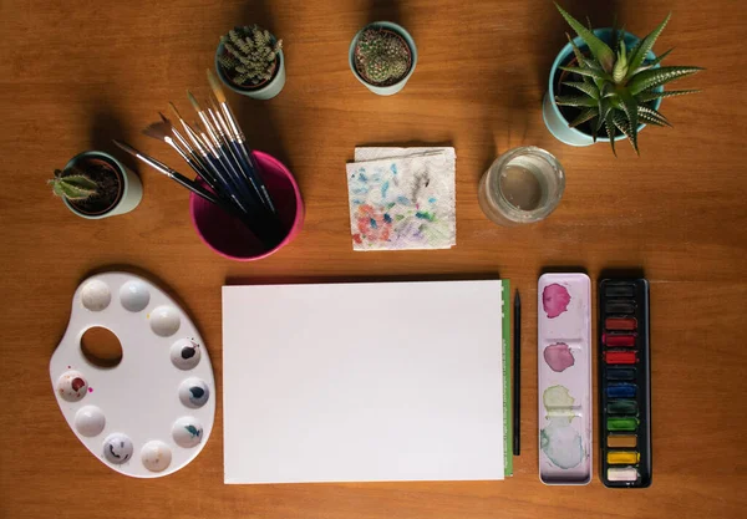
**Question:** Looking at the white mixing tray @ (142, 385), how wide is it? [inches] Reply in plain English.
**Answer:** The real-world width of the white mixing tray @ (142, 385) is close to 6.4 inches.

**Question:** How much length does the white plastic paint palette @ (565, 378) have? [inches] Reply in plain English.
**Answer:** The object referred to as the white plastic paint palette @ (565, 378) is roughly 8.5 inches long.

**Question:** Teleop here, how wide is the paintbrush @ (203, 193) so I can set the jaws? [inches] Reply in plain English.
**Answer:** The paintbrush @ (203, 193) is approximately 0.3 inches in width.

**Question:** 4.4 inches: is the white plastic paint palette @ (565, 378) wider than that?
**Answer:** no

